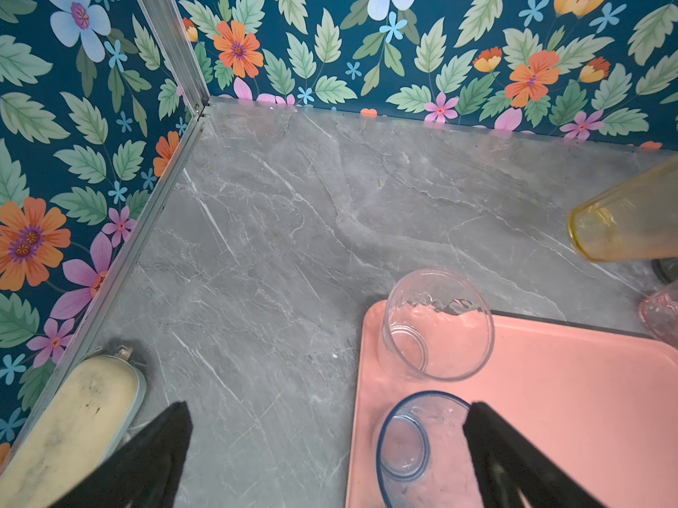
the beige oblong dish near column 71, row 430 vertical displacement from end effector boresight, wrist camera (mm; count up as positive) = -178
gripper advance needed to reach the beige oblong dish near column 71, row 430 (mm) = 112
gripper lateral delta to the beige oblong dish near column 71, row 430 (mm; count right as positive) = -253
